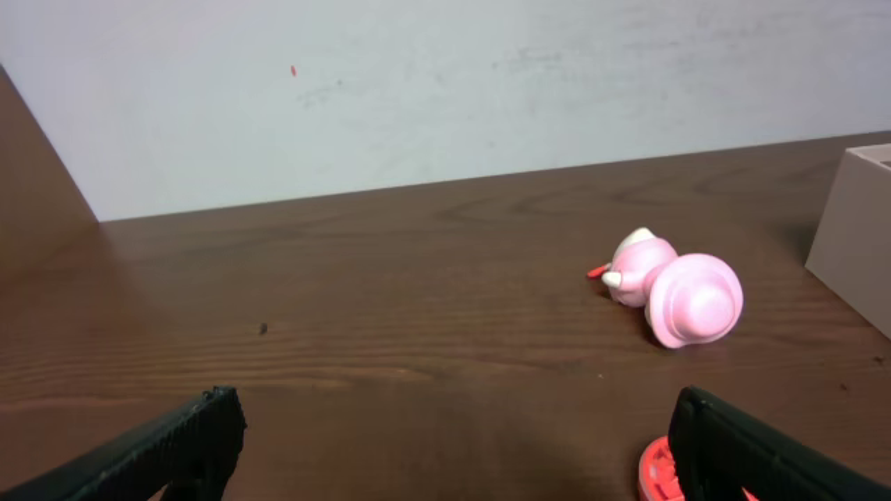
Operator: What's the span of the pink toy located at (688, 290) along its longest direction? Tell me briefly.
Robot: I'd say 3.8in.
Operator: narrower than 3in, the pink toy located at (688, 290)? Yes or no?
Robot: yes
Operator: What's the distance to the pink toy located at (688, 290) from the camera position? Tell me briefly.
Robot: The pink toy located at (688, 290) sits about 11.5in away.
